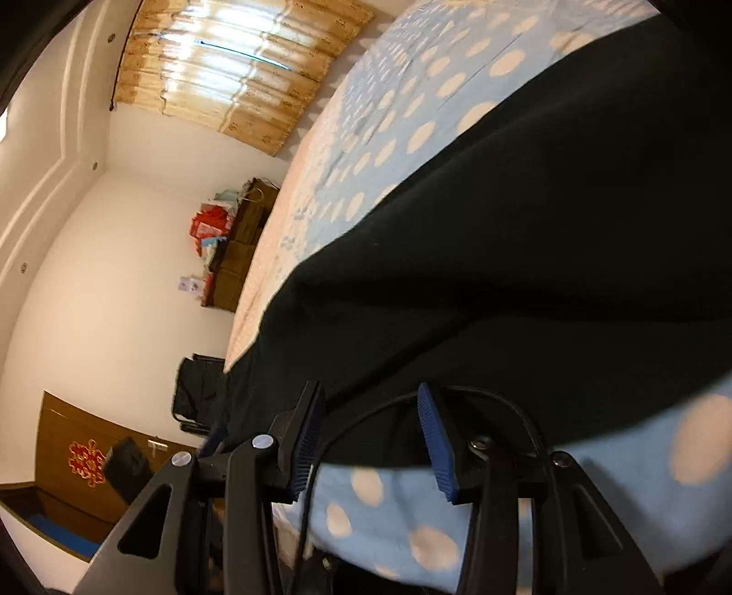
The spot at pixel 380,194 is how far from the camera in cm? Number only. 21.6
The spot at pixel 365,516 is how far from the camera in cm? Number only. 14.0
The spot at pixel 147,164 is how far from the camera in cm? Number only. 191.0
The spot at pixel 463,478 is how far from the camera in cm? Number only. 6.4
The spot at pixel 297,517 is how far from the camera in cm? Number only. 20.4
The spot at pixel 459,539 is how far from the camera in cm? Number only. 9.4
Give the depth of the spot at pixel 266,117 relative to the camera. (Unit: cm) Number only. 172.2
What distance is there between the spot at pixel 380,194 and the spot at pixel 459,539 in cm? Number only. 23.7
